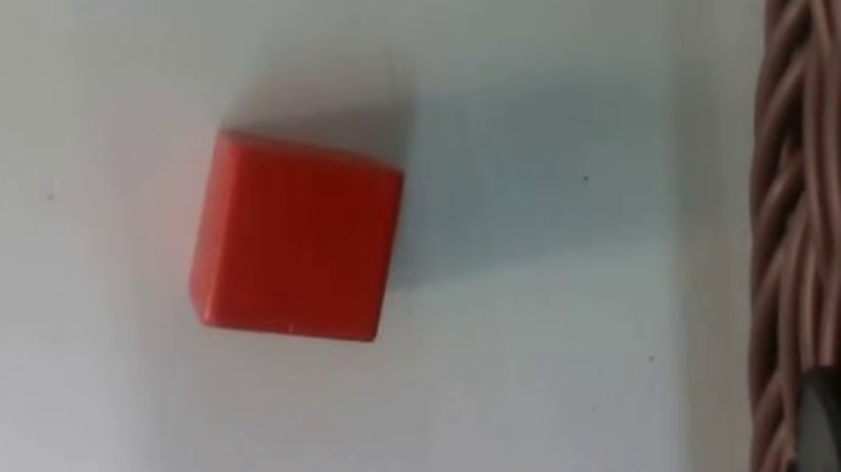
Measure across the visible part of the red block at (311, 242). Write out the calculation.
Physical span ≈ 3.4 cm
Opposite edges: (198, 224), (391, 256)
Span in the image = √((391 - 198)² + (256 - 224)²) = 196 px
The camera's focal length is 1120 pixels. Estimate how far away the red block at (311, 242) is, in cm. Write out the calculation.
Depth = focal length × physical span / span in the image = 1120 × 3.4 / 196 = 19.4 cm
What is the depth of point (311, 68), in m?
0.206
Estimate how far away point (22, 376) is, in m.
0.193
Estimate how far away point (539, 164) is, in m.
0.223
